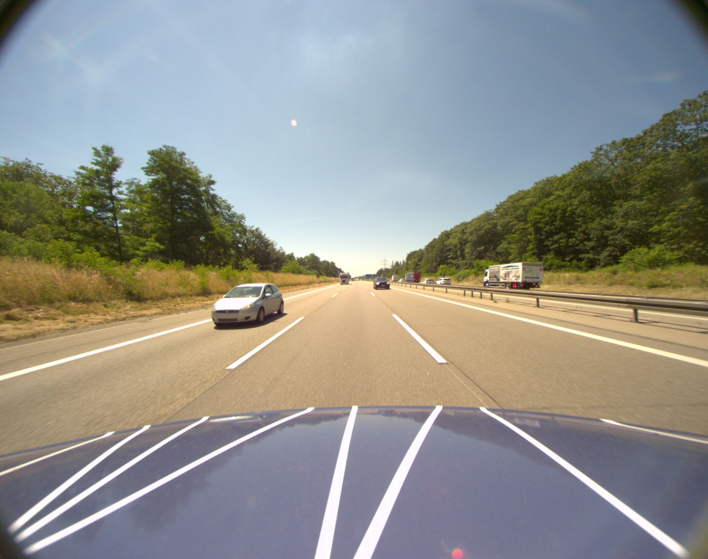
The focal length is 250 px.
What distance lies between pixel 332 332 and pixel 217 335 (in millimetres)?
3677

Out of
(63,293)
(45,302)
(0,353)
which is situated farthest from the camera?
(63,293)

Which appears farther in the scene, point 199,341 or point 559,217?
point 559,217

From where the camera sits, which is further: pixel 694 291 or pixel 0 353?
pixel 694 291

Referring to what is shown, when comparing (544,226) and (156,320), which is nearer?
(156,320)

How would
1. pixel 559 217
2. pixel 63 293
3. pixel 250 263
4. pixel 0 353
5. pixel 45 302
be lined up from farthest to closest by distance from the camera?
1. pixel 250 263
2. pixel 559 217
3. pixel 63 293
4. pixel 45 302
5. pixel 0 353

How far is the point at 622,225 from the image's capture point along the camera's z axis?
36.8 meters

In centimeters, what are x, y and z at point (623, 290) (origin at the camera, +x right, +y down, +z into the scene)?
(2829, 91, 2621)

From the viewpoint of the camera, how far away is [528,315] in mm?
9665

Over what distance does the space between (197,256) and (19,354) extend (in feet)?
99.6

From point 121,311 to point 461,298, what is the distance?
1992cm

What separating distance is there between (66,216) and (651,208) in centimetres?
7666

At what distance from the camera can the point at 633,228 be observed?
38.5 meters

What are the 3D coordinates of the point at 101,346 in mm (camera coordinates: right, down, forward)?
(-7178, 1820, 7026)

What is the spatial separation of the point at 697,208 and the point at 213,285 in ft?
187

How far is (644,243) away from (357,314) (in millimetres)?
53060

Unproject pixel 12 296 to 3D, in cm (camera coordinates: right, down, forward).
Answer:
(-1268, 54, 919)

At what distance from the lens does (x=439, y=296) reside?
20.3m

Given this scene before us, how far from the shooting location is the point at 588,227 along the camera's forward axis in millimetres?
46993

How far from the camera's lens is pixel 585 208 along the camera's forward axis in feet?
156

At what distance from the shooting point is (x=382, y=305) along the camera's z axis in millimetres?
14980

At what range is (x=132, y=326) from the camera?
1036 centimetres

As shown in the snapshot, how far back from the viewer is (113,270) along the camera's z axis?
44.0ft
